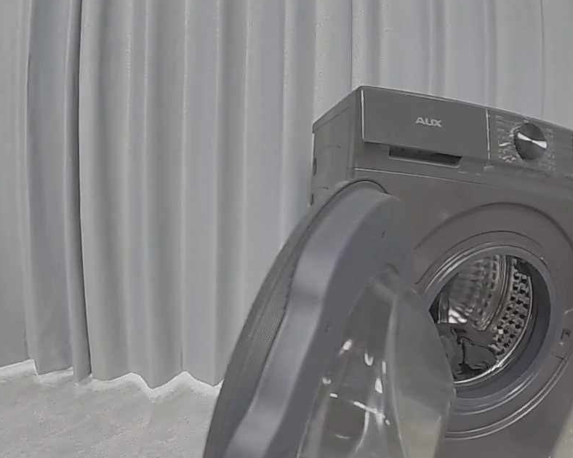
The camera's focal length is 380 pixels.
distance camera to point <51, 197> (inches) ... 40
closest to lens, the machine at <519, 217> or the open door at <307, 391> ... open door
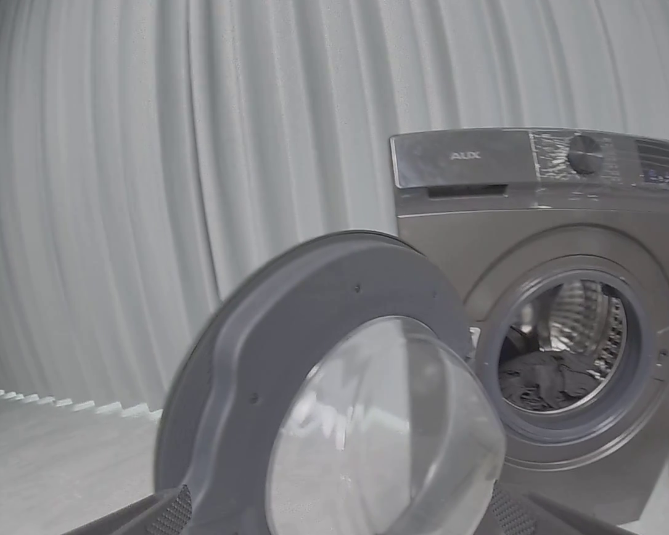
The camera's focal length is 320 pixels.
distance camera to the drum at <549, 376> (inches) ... 23
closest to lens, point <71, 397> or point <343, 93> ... point <343, 93>
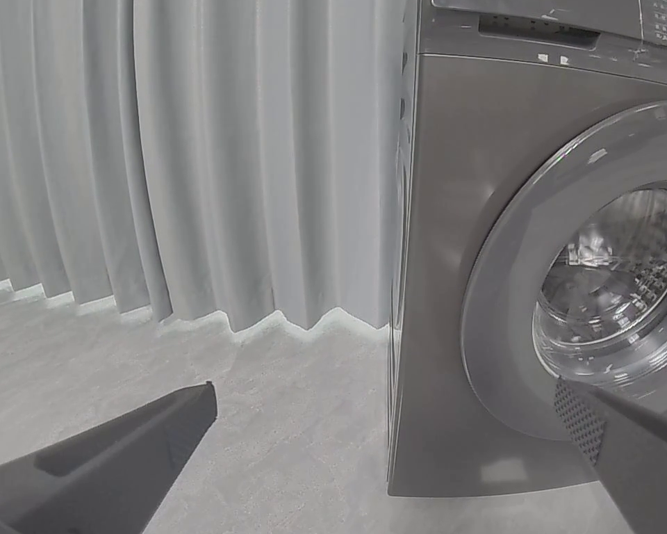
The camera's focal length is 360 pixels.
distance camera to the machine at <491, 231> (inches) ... 13
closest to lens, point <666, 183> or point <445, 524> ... point <666, 183>
